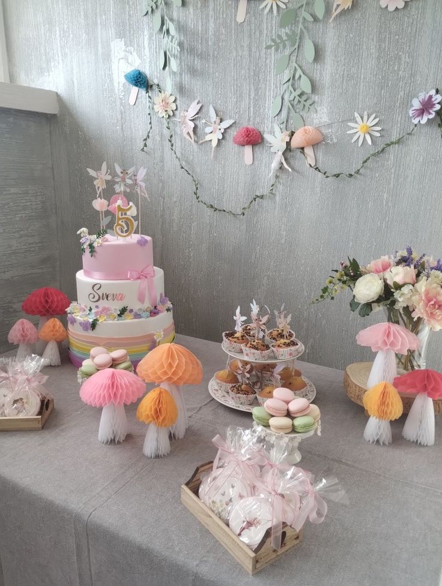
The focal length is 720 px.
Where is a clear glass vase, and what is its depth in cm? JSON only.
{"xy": [419, 331], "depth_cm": 158.0}
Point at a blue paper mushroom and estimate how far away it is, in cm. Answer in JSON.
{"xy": [136, 83], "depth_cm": 200.2}
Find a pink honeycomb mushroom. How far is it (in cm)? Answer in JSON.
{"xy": [23, 337], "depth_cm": 183.6}
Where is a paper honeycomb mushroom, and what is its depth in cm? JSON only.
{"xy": [172, 376], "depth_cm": 147.4}
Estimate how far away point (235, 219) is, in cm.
198.7
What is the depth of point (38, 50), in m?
2.199
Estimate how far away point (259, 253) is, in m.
1.977
